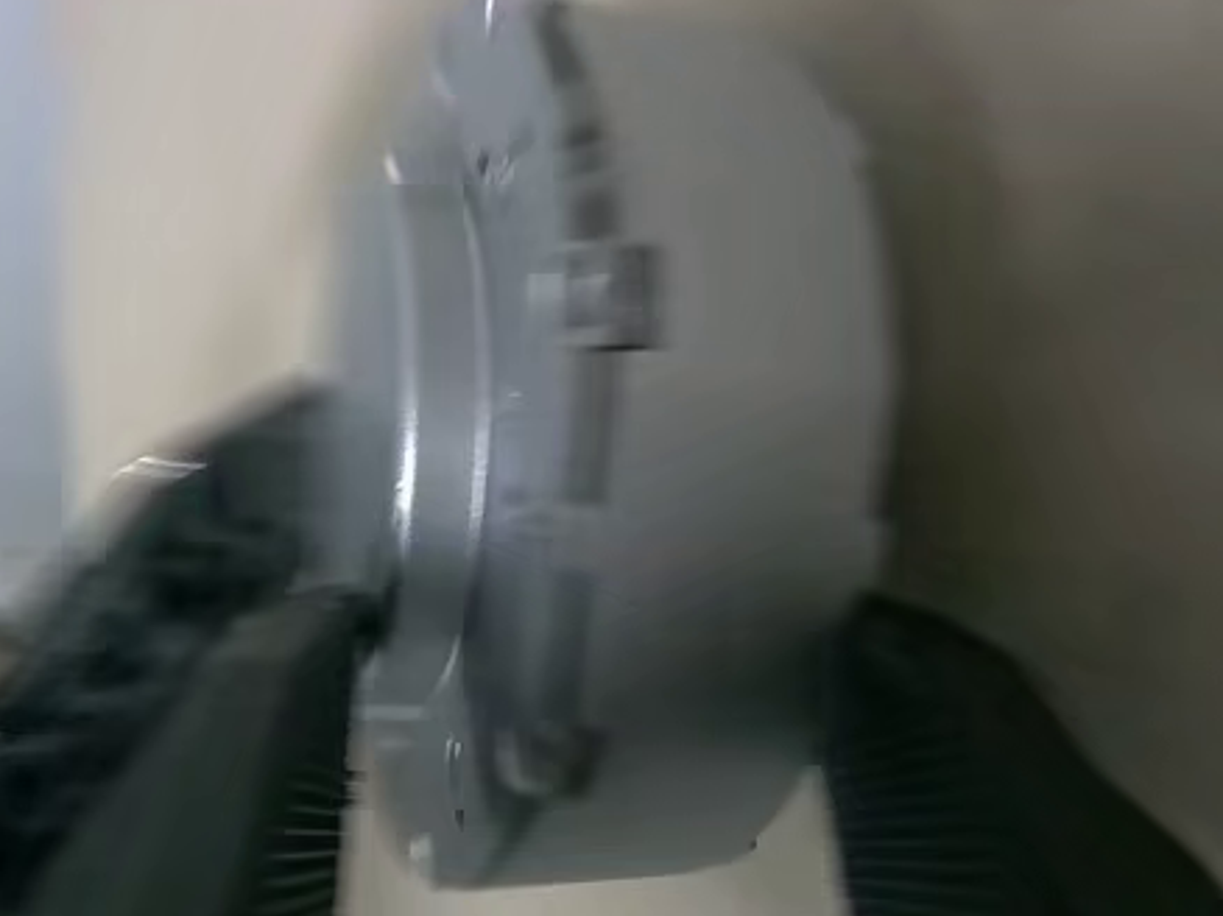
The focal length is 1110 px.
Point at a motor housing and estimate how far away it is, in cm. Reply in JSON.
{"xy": [716, 386], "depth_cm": 7.8}
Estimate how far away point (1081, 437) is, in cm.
8.3
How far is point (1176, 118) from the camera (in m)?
0.077
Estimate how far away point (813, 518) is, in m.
0.084
